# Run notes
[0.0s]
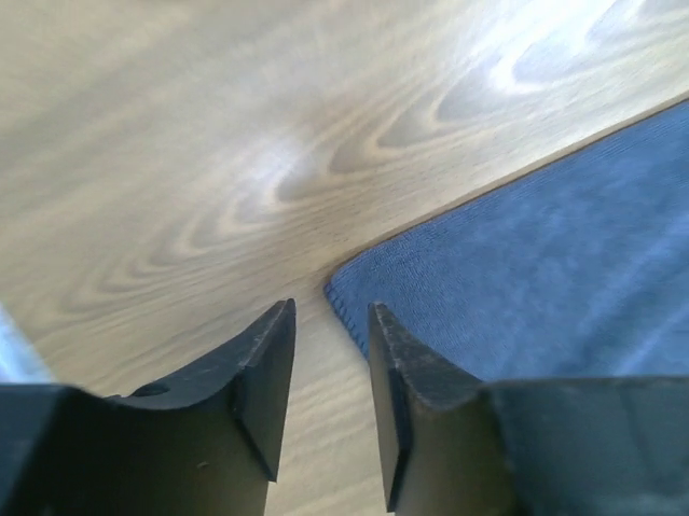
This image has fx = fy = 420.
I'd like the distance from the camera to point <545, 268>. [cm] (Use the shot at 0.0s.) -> ~19.5 cm
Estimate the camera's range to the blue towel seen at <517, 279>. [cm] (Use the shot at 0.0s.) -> ~19.6 cm
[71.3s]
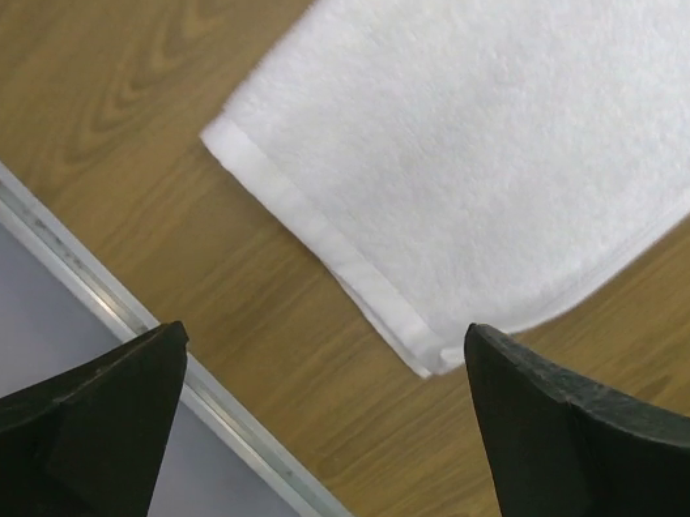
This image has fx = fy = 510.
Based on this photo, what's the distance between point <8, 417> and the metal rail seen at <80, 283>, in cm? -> ~21.9 cm
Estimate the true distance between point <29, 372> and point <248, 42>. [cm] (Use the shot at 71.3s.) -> ~19.3 cm
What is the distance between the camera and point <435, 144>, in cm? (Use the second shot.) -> ~23.9 cm
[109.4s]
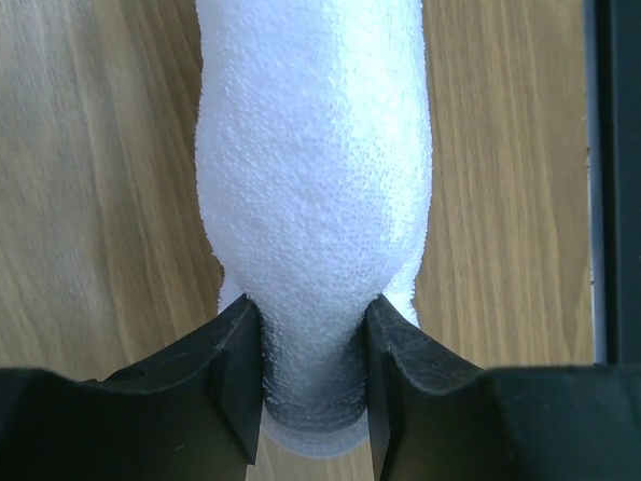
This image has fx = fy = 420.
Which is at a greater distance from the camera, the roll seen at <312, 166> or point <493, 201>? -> Point <493, 201>
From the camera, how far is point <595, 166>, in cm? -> ~22.2 cm
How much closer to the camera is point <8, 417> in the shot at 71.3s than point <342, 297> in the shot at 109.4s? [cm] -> 3.4 cm
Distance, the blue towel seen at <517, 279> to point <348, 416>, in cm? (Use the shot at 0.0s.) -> ~10.8 cm
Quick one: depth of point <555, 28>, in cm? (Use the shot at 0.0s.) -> ~17.3 cm
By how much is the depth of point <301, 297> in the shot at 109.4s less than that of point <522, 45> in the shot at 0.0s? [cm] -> 6.1 cm
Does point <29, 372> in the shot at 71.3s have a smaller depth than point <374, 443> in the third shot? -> No
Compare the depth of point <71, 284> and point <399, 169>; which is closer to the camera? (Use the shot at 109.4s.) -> Point <399, 169>
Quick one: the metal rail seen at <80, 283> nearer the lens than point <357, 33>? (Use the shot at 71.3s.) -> No
